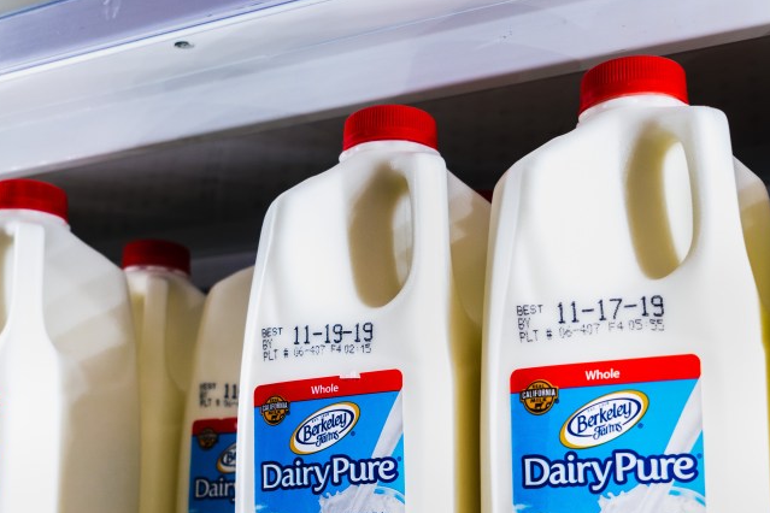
Along its longest axis, how long is the red bottle cap seen at 632,81 (meters)?
Answer:
0.039
If you measured straight from the red bottle cap seen at 632,81 to the milk jug seen at 635,437 with a ruler, what would you get (meters)?
Answer:
0.135
